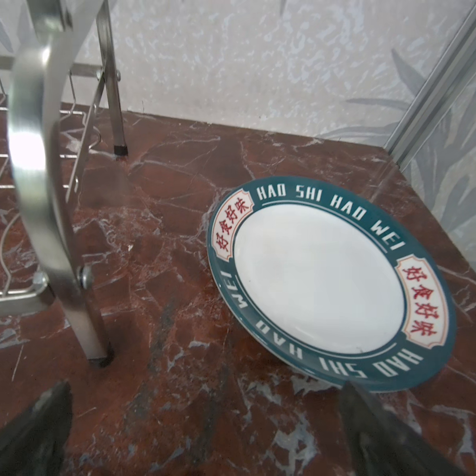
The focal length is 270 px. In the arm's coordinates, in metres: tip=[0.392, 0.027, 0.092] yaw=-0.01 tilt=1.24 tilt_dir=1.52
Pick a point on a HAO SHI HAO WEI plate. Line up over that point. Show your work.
HAO SHI HAO WEI plate: at (325, 284)
Going straight down, the gripper lands at: (183, 441)
Error right in the picture ≈ 0.119 m
Error up in the picture ≈ 0.107 m
Picture right, in the arm's axes = (cos(yaw), sin(yaw)) = (cos(-0.01), sin(-0.01)) = (1.000, -0.010)
Picture up, in the arm's axes = (-sin(yaw), cos(yaw)) = (0.010, 1.000)
Move = error right × picture right + error up × picture up = 0.119 × (1.000, -0.010) + 0.107 × (0.010, 1.000) = (0.120, 0.106) m
New position = tip + move = (0.392, 0.027) + (0.120, 0.106) = (0.512, 0.133) m
Distance to move = √(0.120² + 0.106²) = 0.160 m
Already lined up (within 0.02 m)? 0.160 ≥ 0.02, so no
